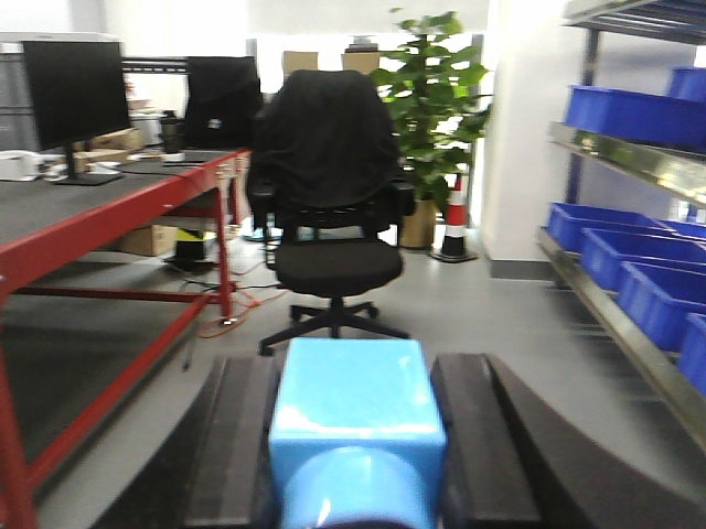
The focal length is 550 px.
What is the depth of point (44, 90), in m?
1.669
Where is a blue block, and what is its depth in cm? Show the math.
Position in the image: (359, 438)
Opposite edges: (270, 433), (444, 433)
Apparent size = 444 - 270 = 174 px
Real size ≈ 2.7 cm
Depth = focal length · real size / apparent size = 550 · 2.7 / 174 = 8.5 cm
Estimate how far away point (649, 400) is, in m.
1.902
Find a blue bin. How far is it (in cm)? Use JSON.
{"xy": [658, 297], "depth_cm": 156.1}
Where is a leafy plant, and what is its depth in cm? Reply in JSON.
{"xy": [430, 98], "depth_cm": 305.0}
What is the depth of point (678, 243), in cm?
211.8
